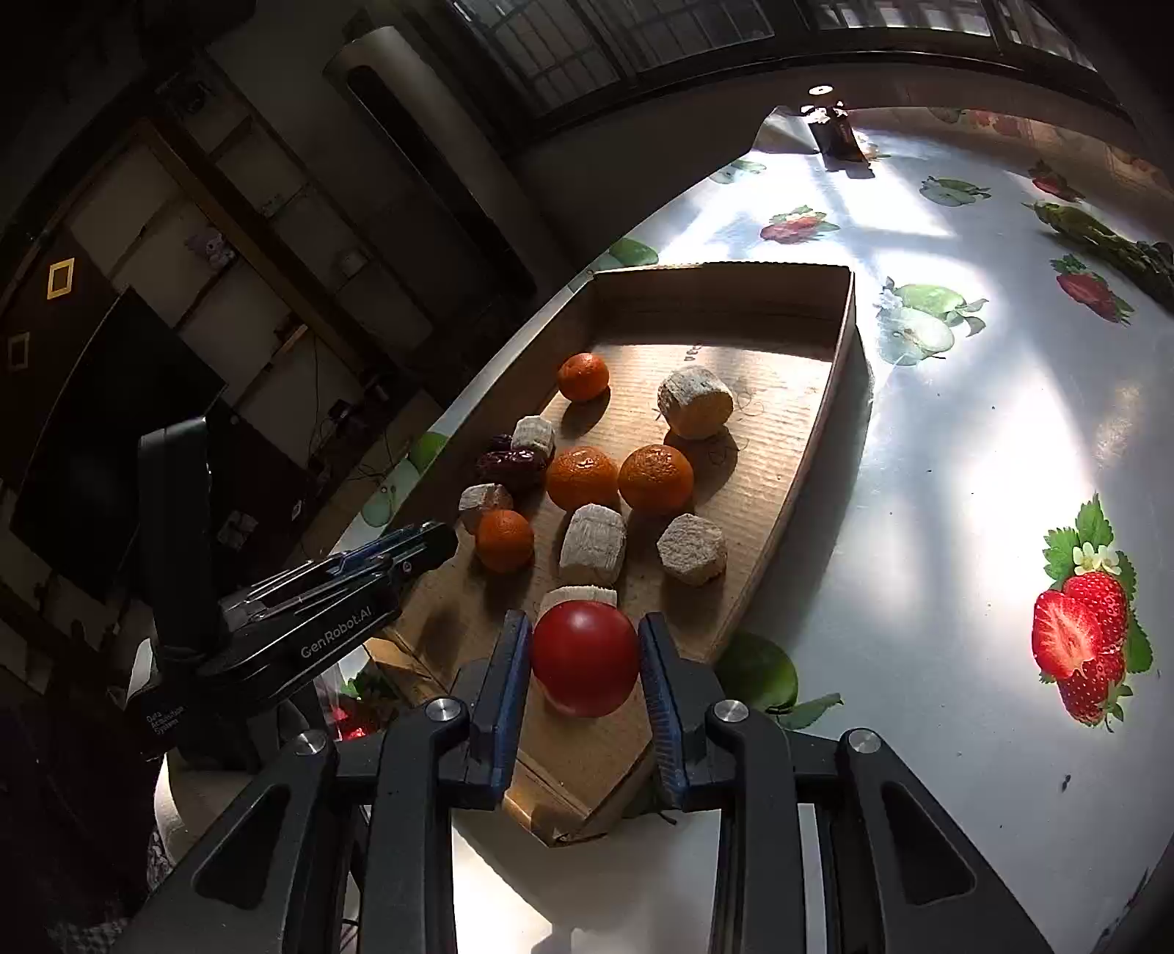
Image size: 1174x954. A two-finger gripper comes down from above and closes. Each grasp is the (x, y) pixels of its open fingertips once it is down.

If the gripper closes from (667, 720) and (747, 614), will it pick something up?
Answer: No

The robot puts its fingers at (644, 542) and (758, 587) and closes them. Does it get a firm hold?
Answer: No

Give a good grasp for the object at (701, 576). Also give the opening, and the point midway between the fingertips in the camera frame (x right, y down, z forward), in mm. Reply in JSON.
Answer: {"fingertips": [[650, 589], [748, 531]], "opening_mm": 48, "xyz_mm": [49, 22, 182]}

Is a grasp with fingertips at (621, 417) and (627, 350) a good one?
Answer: No

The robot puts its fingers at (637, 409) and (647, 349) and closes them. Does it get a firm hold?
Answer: No

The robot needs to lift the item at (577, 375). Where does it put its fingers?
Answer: [[562, 412], [621, 371]]

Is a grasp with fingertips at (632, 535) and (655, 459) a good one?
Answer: Yes

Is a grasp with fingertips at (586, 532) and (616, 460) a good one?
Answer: No

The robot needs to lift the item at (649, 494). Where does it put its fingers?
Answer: [[614, 523], [714, 464]]

